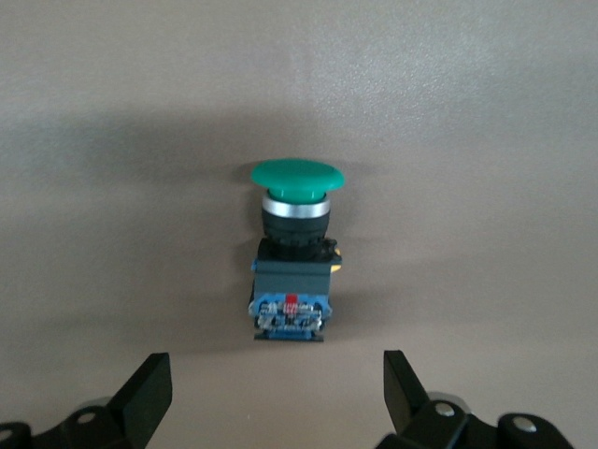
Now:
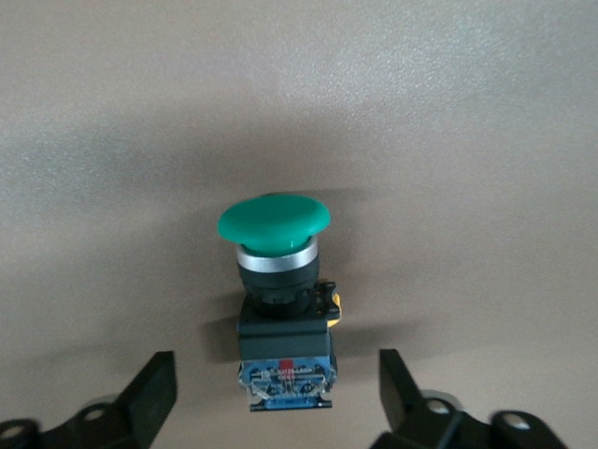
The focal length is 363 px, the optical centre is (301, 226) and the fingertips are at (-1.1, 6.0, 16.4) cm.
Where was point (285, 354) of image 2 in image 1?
[292, 290]
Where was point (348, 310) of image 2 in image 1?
[343, 268]
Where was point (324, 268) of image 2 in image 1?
[329, 227]
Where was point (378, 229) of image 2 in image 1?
[377, 201]
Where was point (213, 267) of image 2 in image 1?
[232, 215]
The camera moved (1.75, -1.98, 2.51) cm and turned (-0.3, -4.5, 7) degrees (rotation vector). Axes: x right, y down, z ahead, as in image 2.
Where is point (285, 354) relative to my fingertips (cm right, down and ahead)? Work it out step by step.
Match in image 1: (292, 290)
Lens distortion: small
With the camera's turn undone = (292, 290) rotated by (0.3, 4.5, -7) degrees = (328, 287)
Shift in y = 287 - 354 = -67 px
Pixels from centre = 287 - 226 = 61 px
Depth = (focal length * move down - pixels from centre * move ahead) / shift = (363 * (-1.98) - 61 * 2.51) / (-67) = (-718.74 - 153.11) / (-67) = -871.85 / (-67) = 13.0 cm
Right of the camera = (x - centre x) * depth / focal length = (285 - 301) * 13.0 / 363 = -0.6 cm
Down from the camera = (y - centre y) * depth / focal length = (354 - 226) * 13.0 / 363 = 4.6 cm
From the fingertips = (right, down, depth) - fingertips = (-0.6, 4.6, 13.0) - (-1.1, 6.0, 16.4) = (0.5, -1.4, -3.4) cm
Between the fingers? maybe
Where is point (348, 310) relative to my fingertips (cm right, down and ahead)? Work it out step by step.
Match in image 1: (343, 268)
Lens distortion: small
With the camera's turn undone = (343, 268) rotated by (0.3, 4.5, -7) degrees = (377, 259)
Shift in y = 259 - 310 = -51 px
Pixels from centre = 259 - 226 = 33 px
Depth = (focal length * move down - pixels from centre * move ahead) / shift = (363 * (-1.98) - 33 * 2.51) / (-51) = (-718.74 - 82.83) / (-51) = -801.57 / (-51) = 15.7 cm
Right of the camera = (x - centre x) * depth / focal length = (348 - 301) * 15.7 / 363 = 2.0 cm
Down from the camera = (y - centre y) * depth / focal length = (310 - 226) * 15.7 / 363 = 3.6 cm
From the fingertips = (right, down, depth) - fingertips = (2.0, 3.6, 15.7) - (-1.1, 6.0, 16.4) = (3.1, -2.4, -0.7) cm
Between the fingers? no
